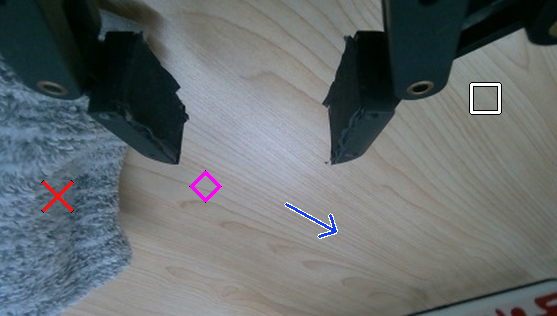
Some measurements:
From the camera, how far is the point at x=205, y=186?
19.4 cm.

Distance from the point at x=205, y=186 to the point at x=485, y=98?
20.9 cm.

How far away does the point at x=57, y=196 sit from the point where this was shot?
12.6 cm.

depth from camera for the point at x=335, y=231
23.6 cm.

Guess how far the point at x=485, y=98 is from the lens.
20.5 cm.

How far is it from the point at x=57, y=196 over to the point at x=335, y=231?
18.8 cm.

